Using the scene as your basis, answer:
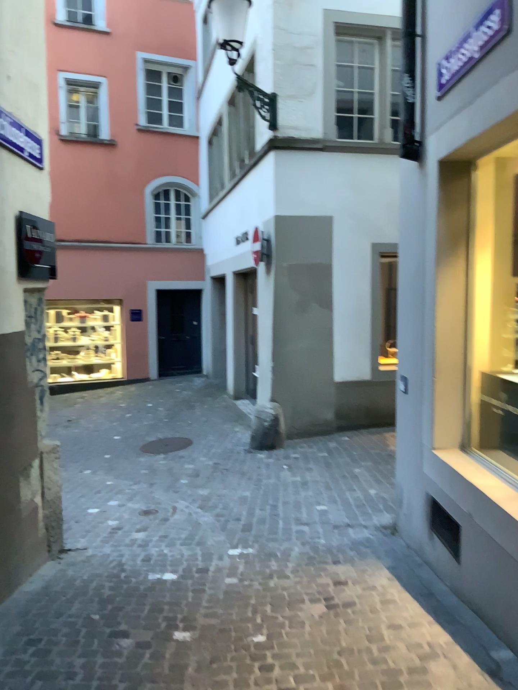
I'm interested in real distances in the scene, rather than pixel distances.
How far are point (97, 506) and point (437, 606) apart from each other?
10.0 feet

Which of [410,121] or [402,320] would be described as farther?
[402,320]

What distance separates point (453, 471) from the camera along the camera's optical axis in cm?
312

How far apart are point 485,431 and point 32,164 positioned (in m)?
3.24

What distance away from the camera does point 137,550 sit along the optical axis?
4.03 m

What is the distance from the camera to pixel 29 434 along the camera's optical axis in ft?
11.8

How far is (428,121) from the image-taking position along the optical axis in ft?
11.0

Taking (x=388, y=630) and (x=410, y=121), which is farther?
(x=410, y=121)

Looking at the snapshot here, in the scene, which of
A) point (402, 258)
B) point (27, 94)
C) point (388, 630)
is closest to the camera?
point (388, 630)

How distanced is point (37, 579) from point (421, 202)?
3247mm

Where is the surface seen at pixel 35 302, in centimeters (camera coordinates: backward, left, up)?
(-385, 148, 24)

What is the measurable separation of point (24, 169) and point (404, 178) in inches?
95.8

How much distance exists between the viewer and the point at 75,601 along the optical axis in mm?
3123

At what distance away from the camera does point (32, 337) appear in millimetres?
3836

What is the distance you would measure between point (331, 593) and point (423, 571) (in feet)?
1.99

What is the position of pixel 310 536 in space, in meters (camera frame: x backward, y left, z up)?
(-4.21, -0.38, -1.45)

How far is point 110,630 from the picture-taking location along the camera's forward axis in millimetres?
2785

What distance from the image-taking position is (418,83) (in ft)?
11.8

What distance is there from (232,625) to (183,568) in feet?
2.90

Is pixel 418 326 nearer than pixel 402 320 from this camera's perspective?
Yes

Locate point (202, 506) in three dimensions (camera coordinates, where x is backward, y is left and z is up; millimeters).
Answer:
(-4980, 479, -1461)

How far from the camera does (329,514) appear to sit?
463 centimetres

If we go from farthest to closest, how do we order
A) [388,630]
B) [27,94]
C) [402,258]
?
[402,258] → [27,94] → [388,630]
